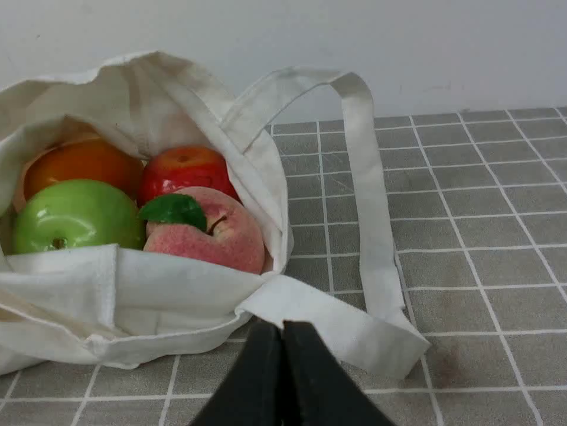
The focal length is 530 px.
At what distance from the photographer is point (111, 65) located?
28.3 centimetres

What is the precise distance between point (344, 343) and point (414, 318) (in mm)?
93

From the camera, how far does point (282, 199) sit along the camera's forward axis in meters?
0.288

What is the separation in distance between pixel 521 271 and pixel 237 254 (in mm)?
182

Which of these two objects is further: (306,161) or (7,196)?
(306,161)

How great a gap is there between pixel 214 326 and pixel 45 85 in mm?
157

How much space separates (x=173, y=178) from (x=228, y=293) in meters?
0.097

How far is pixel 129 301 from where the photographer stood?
9.80 inches

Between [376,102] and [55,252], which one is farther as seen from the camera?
[376,102]

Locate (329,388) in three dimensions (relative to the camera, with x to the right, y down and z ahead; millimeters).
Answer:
(7, 28, 86)

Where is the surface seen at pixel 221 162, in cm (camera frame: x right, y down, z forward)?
(-3.9, -3.2, 33.4)

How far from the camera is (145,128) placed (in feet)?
1.109

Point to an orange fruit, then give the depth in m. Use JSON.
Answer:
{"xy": [82, 163], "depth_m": 0.324}

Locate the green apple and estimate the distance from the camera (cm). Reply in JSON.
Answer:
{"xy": [75, 218], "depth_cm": 27.6}

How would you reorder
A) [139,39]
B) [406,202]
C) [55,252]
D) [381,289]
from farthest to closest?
[139,39]
[406,202]
[381,289]
[55,252]

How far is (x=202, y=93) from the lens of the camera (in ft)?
0.983

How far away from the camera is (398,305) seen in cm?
31.4

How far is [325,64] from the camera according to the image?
505mm

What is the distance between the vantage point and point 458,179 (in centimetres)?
43.3
